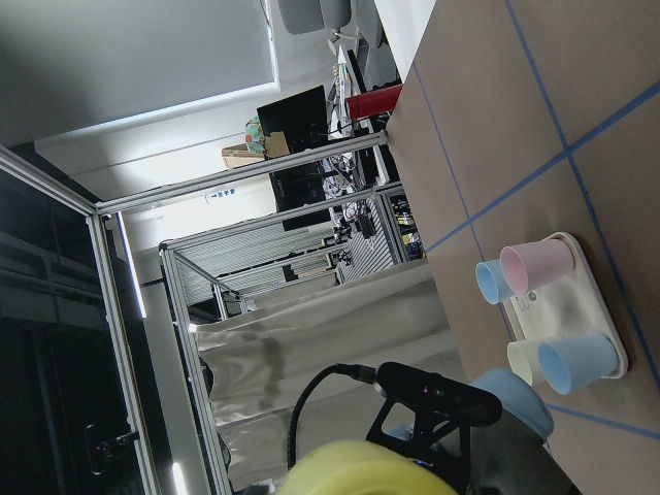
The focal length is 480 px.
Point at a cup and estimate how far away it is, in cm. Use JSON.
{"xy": [573, 361], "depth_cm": 66.1}
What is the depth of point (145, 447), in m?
1.335
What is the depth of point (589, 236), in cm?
66.1
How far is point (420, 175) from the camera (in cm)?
128.0
